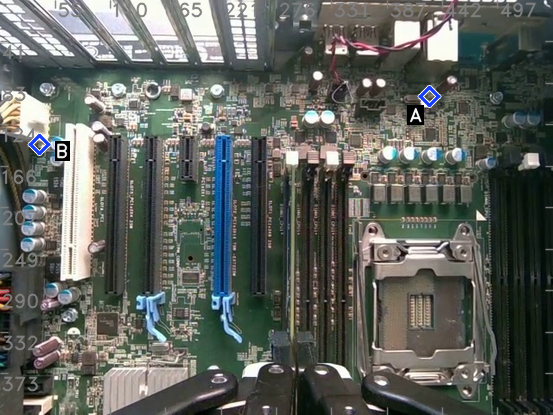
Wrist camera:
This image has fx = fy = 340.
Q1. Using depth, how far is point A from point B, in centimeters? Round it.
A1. approximately 24 cm

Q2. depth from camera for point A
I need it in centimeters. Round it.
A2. approximately 21 cm

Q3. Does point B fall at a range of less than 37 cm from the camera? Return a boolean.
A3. true

